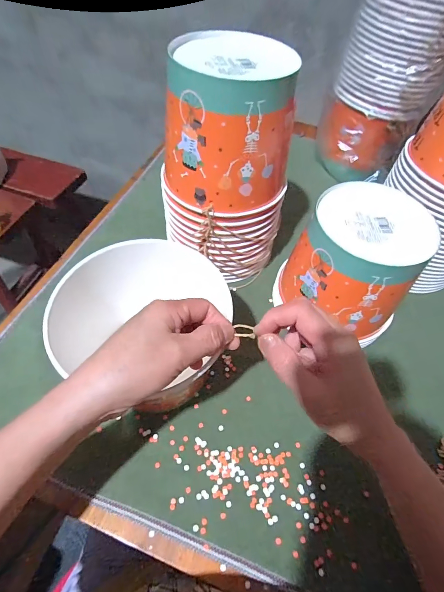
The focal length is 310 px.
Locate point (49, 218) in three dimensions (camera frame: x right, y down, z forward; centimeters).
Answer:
(-49.2, -22.2, 89.2)

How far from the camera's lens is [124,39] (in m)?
0.872

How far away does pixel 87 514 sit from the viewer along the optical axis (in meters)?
0.315

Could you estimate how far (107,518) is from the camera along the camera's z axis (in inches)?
12.28

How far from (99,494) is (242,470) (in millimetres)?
148

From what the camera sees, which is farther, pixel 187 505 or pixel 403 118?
pixel 403 118

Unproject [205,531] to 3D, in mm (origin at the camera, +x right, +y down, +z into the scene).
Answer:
(-16, 230, 305)

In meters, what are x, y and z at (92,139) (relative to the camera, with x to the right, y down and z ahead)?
(-0.463, -0.558, 1.116)

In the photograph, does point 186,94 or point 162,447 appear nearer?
point 186,94

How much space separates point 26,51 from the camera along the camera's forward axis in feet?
3.285

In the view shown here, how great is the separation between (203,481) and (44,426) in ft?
0.658

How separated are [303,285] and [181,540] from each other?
294 mm

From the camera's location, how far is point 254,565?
293 millimetres

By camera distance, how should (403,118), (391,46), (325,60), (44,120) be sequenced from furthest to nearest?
(44,120) → (325,60) → (403,118) → (391,46)

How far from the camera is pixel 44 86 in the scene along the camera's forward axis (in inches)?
40.11

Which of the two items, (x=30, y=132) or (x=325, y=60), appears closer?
(x=325, y=60)

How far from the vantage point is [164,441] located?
1.139 ft

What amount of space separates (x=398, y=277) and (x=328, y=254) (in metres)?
0.072

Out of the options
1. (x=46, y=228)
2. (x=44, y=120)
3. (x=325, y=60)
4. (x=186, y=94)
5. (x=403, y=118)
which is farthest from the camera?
(x=44, y=120)

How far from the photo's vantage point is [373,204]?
36.0cm

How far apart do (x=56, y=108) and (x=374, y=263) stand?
1.213m

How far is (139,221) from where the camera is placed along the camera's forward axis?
558mm

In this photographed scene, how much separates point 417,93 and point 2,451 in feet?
2.206
